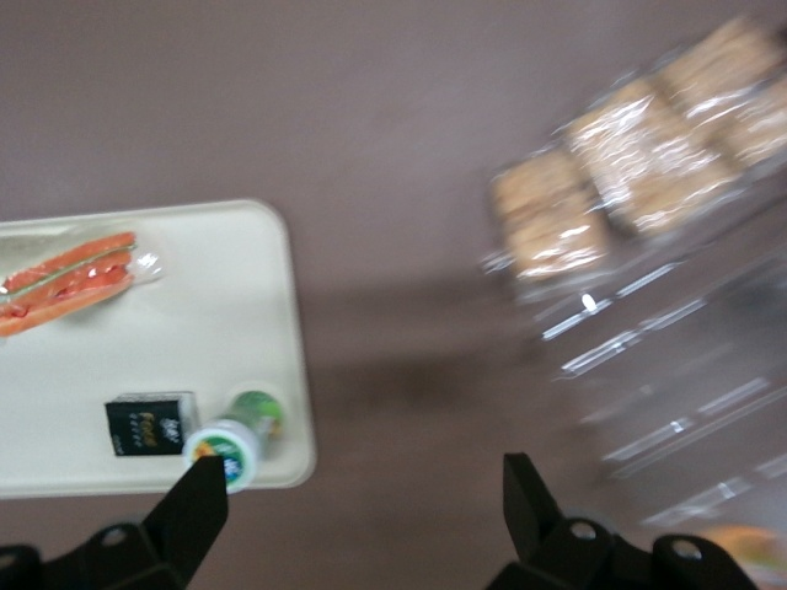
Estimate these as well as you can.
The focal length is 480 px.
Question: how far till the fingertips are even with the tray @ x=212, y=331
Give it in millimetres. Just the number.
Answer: 275

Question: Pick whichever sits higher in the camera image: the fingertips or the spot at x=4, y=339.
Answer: the spot at x=4, y=339

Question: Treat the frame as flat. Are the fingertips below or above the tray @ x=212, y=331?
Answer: below

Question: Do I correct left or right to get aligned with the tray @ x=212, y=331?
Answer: left

